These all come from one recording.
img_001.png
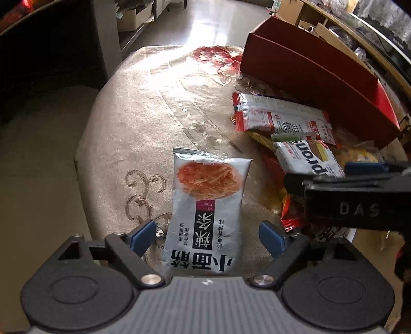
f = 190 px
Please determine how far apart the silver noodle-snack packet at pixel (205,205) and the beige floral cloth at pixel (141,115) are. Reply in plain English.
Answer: A string stretched from the silver noodle-snack packet at pixel (205,205) to the beige floral cloth at pixel (141,115) would measure 125 mm.
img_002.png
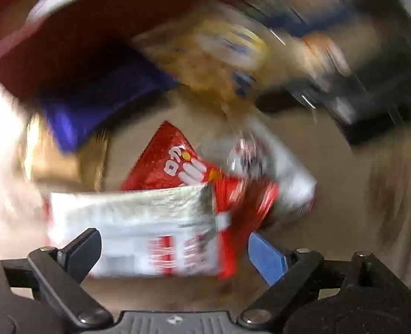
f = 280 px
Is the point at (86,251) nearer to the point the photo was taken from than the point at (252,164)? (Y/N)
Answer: Y.
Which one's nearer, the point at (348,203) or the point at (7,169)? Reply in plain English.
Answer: Between the point at (348,203) and the point at (7,169), the lens is nearest to the point at (7,169).
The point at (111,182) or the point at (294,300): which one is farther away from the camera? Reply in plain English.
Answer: Of the point at (111,182) and the point at (294,300), the camera is farther from the point at (111,182).
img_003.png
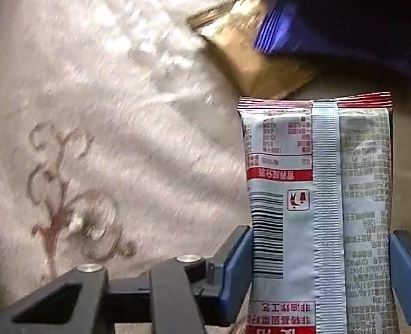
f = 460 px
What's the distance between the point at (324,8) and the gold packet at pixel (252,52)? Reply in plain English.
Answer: A straight line from the point at (324,8) to the gold packet at pixel (252,52) would be 55 mm long.
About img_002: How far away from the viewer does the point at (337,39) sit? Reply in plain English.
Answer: The point at (337,39) appears at a camera distance of 272 mm.
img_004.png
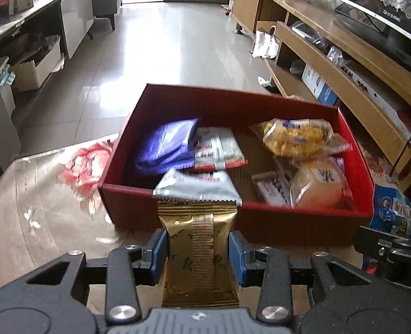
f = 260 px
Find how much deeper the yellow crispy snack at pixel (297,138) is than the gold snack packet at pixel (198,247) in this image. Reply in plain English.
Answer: The difference in camera distance, the yellow crispy snack at pixel (297,138) minus the gold snack packet at pixel (198,247), is 115 mm.
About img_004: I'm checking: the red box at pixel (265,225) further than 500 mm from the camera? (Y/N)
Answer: N.
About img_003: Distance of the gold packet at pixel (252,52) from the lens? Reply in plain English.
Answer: The z-distance from the camera to the gold packet at pixel (252,52) is 240 mm.
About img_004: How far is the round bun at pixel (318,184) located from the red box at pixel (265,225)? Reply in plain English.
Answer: The distance separating the round bun at pixel (318,184) and the red box at pixel (265,225) is roughly 68 mm.
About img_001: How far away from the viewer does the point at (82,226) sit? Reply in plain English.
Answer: Along the camera's viewing axis, the point at (82,226) is 352 mm out.
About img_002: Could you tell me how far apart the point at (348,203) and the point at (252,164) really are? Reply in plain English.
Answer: The point at (348,203) and the point at (252,164) are 94 mm apart.
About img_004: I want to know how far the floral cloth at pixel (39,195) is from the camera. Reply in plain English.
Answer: Seen from the camera, the floral cloth at pixel (39,195) lies at a depth of 264 mm.
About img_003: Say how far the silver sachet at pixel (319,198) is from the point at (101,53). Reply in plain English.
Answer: The point at (101,53) lies at a distance from the silver sachet at pixel (319,198) of about 173 mm.
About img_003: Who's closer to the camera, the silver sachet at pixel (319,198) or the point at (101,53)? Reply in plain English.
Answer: From the camera's viewpoint, the closer of the silver sachet at pixel (319,198) and the point at (101,53) is the silver sachet at pixel (319,198).
